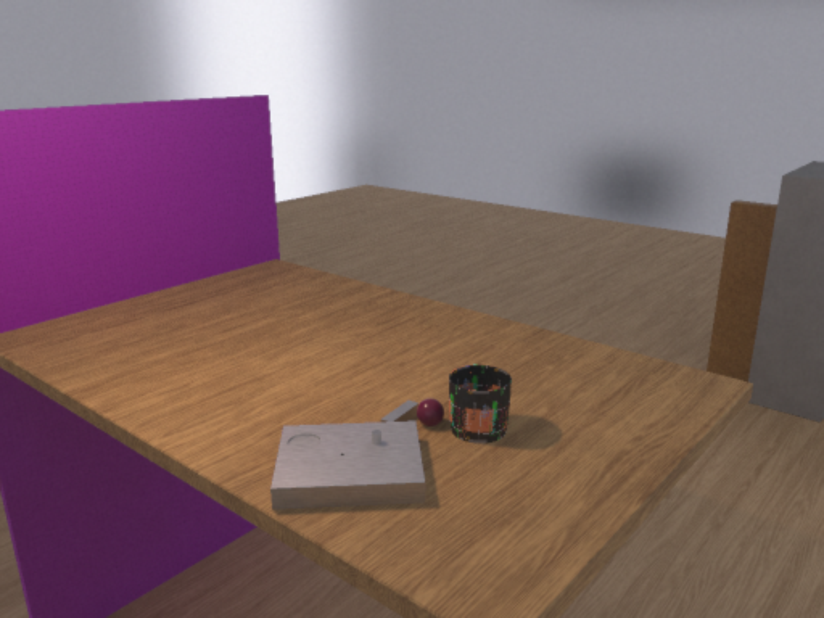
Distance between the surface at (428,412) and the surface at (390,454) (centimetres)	12.2 centimetres
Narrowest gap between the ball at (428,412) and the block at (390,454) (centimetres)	2.6 centimetres
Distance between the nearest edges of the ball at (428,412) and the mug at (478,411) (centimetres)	0.8 centimetres
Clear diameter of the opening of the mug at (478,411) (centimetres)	8.4 centimetres
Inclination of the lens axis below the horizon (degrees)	20°
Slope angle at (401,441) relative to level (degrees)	0°
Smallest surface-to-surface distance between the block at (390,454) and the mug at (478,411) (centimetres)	5.1 centimetres
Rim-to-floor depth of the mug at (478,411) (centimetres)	7.5 centimetres
